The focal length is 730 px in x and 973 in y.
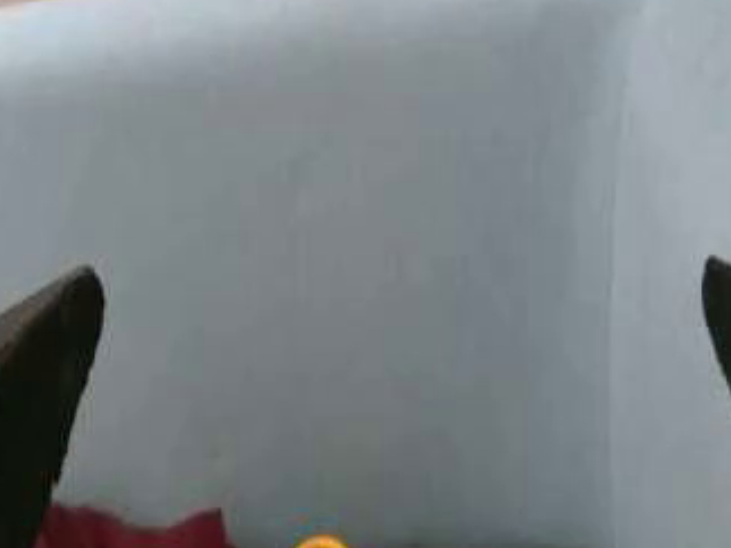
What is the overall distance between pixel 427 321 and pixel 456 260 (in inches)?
1.57

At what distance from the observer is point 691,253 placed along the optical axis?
15.72 inches

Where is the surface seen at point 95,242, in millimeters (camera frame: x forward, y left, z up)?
(531, 198, 17)

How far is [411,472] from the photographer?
0.556 meters

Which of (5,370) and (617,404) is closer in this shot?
(5,370)

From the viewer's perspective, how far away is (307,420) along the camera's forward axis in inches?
21.74

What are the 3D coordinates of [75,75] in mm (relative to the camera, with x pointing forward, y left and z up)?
(506, 203, 104)

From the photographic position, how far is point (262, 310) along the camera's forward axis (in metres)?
0.532

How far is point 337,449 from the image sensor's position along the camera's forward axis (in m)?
0.558

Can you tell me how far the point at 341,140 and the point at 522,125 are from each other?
11.8 centimetres

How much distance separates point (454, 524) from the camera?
1.860ft

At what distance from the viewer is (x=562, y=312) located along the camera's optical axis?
0.505m

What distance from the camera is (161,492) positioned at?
0.588m

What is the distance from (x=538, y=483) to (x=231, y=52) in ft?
1.051

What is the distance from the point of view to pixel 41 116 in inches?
20.11

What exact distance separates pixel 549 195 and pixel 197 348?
267 millimetres

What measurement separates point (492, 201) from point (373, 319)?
0.104 metres

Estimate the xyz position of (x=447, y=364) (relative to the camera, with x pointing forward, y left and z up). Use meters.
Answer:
(0.527, -0.059, -0.049)

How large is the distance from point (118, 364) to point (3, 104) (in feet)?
0.538

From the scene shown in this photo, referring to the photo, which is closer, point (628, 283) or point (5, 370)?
point (5, 370)

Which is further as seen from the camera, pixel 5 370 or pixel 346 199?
pixel 346 199
